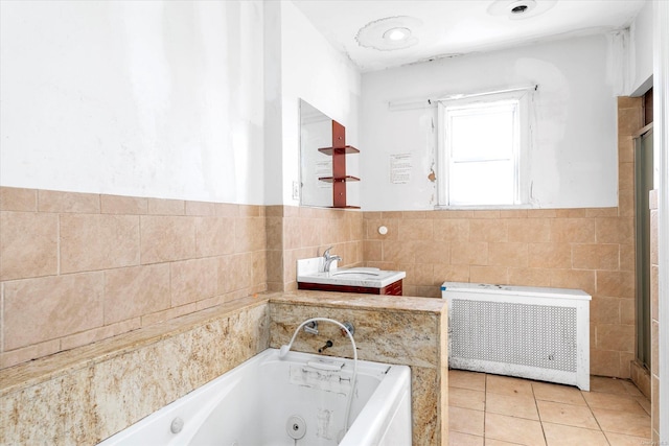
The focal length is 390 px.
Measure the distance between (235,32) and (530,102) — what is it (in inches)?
96.6

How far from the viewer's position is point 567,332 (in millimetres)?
2912

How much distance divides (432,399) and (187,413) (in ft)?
3.67

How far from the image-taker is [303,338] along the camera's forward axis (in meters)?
2.13

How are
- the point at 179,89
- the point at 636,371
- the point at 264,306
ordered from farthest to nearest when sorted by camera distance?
the point at 636,371, the point at 264,306, the point at 179,89

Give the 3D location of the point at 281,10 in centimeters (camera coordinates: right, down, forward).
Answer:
(-34, -137, 248)

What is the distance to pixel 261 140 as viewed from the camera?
252cm

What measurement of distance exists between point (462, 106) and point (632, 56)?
49.1 inches

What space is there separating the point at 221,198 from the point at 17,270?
40.6 inches

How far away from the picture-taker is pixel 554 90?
10.5 feet

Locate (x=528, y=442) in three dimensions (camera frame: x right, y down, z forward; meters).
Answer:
(1.12, 1.27, 2.23)

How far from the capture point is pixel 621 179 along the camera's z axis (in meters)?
3.00

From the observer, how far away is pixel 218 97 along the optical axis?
213cm

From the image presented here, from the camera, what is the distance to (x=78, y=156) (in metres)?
1.41

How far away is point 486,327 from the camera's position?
123 inches

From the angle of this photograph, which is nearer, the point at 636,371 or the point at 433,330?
the point at 433,330

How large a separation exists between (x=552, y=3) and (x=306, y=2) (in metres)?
1.67

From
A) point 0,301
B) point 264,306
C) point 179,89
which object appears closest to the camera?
point 0,301

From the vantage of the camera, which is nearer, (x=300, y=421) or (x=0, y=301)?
(x=0, y=301)

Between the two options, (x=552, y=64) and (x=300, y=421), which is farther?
(x=552, y=64)

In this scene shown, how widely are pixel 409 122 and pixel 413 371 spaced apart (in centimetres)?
246

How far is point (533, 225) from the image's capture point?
3.26 metres

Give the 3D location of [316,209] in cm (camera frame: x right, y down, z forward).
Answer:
(-14, -10, 291)
